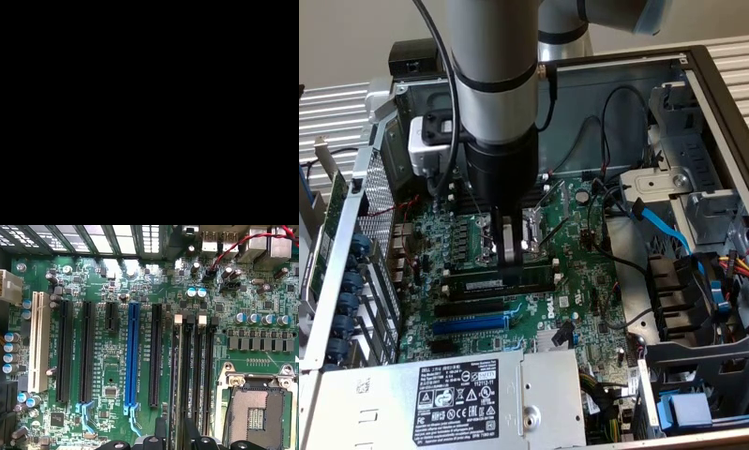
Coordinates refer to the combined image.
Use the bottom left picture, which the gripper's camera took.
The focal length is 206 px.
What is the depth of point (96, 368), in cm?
18.8
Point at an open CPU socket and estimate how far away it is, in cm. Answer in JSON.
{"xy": [259, 413], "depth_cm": 18.9}
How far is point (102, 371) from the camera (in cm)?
18.8
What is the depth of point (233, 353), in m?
0.190
